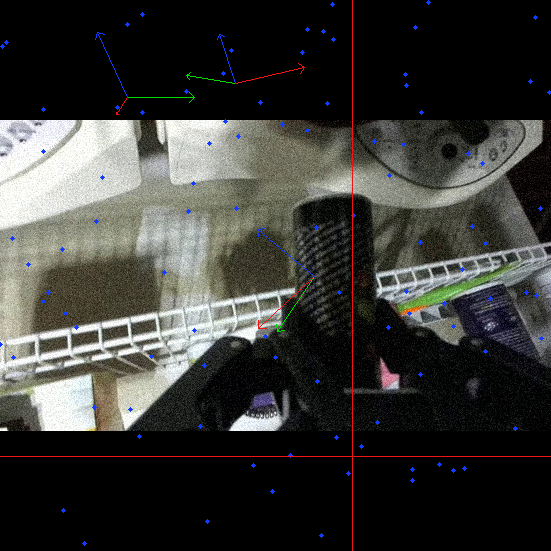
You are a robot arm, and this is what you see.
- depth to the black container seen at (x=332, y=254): 0.15m.
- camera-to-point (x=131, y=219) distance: 0.70m.
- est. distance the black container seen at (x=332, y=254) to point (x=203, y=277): 0.59m.
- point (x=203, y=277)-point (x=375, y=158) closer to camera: Point (x=375, y=158).
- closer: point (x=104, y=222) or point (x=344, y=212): Point (x=344, y=212).
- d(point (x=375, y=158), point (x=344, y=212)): 0.42m.
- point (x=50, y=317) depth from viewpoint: 0.62m.
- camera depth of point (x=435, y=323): 0.67m.
